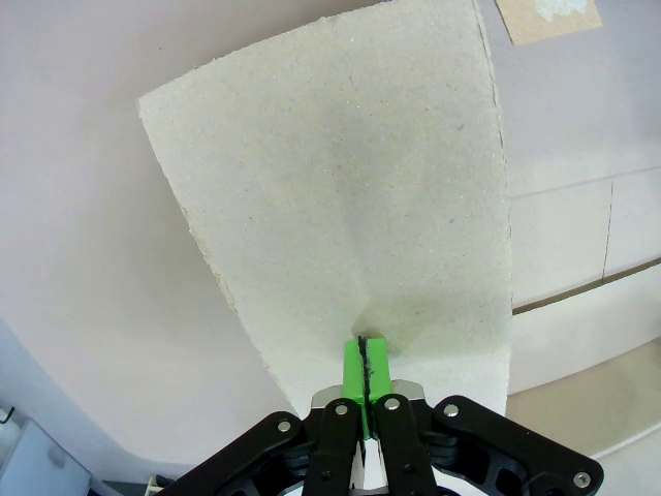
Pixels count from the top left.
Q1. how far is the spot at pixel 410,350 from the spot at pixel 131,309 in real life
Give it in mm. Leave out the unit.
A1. 239

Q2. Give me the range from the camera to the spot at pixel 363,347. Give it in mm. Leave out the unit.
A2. 148

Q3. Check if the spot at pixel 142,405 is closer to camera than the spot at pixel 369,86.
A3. no

